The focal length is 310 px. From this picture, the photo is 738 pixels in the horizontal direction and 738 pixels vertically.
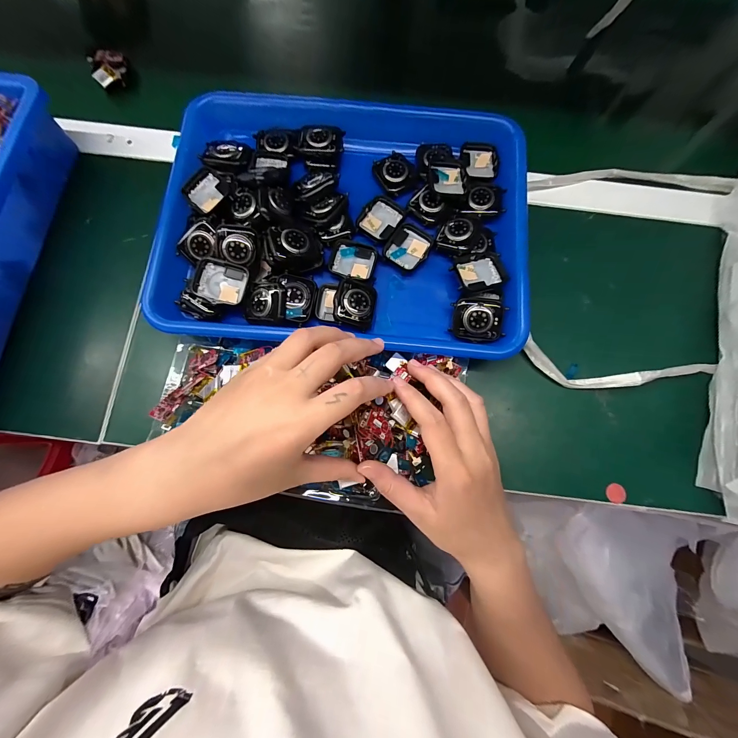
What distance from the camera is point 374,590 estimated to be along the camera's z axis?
24.7cm

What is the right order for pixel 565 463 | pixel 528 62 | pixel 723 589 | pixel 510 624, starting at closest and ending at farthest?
1. pixel 510 624
2. pixel 565 463
3. pixel 723 589
4. pixel 528 62

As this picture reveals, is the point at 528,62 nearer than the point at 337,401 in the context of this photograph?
No

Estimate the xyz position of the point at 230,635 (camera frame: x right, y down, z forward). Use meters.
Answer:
(-0.092, 0.177, 0.208)

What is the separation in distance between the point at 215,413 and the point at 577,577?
0.69m

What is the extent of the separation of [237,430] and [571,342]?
0.38 m

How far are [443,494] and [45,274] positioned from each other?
425mm

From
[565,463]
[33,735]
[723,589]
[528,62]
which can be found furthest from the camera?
[528,62]

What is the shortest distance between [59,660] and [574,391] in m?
0.44

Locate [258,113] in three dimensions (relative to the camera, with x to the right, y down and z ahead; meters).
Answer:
(-0.115, -0.267, 0.327)

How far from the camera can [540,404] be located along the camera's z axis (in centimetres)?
29.7

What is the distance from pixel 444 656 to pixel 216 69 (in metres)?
1.95

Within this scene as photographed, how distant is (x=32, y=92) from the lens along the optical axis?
27.6cm

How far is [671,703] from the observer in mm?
485

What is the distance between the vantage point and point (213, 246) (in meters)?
0.27

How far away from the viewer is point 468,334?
0.28 meters

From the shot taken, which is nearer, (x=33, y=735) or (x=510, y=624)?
(x=33, y=735)

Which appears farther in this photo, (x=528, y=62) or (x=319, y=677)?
(x=528, y=62)

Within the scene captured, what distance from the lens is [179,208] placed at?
11.13 inches

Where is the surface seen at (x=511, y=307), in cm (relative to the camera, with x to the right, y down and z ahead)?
(12.5, -5.4, 27.3)

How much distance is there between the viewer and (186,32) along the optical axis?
119.5 centimetres

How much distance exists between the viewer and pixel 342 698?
7.35 inches

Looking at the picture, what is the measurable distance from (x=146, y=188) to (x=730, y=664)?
1.39 meters
